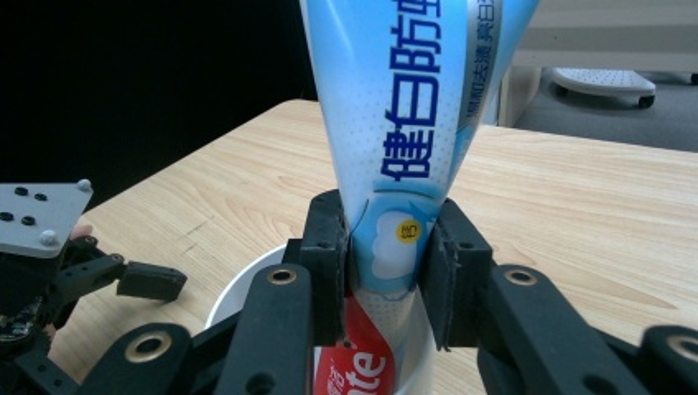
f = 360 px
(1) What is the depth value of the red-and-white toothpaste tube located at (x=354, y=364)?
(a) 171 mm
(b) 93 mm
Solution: b
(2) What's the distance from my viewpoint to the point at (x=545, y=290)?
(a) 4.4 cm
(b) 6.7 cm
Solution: b
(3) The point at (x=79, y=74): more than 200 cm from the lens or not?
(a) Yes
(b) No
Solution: b
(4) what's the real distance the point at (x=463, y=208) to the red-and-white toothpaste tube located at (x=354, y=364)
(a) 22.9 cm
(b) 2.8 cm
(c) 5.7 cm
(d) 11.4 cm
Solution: a
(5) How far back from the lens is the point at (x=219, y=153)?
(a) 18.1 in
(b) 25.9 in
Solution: a
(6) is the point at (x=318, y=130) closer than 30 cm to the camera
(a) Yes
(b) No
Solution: b
